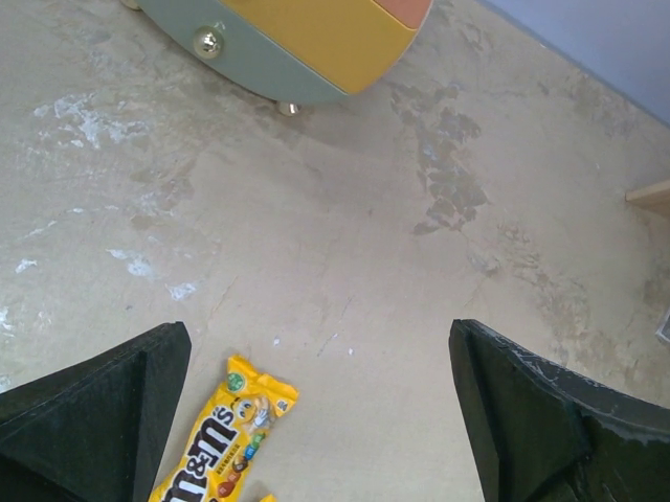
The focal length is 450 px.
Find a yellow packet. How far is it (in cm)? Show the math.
Location: (252, 400)
Edge pixels: (193, 427), (252, 461)
Size in pixels = √((252 - 193)² + (461 - 427)²) = 68 px
Actual size ≈ 5.0 cm
Depth = focal length · actual size / size in pixels = 450 · 5.0 / 68 = 33.1 cm
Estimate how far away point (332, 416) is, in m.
0.390
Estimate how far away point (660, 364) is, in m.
0.612
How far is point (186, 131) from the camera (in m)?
0.377
